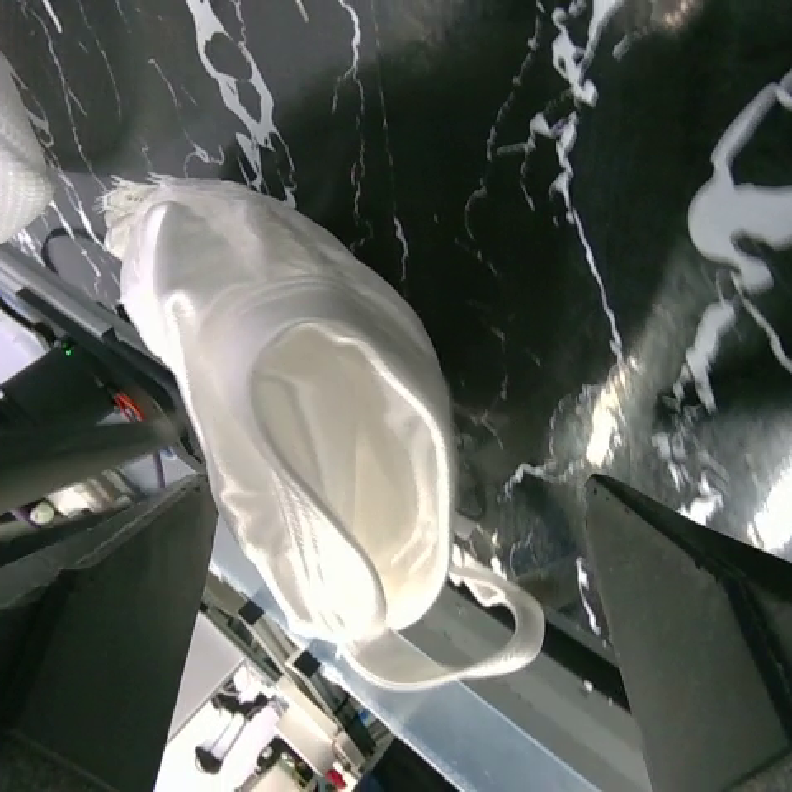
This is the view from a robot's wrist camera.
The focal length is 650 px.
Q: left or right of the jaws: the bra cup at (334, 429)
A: Left.
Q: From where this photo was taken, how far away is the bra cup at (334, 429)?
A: 15.3 cm.
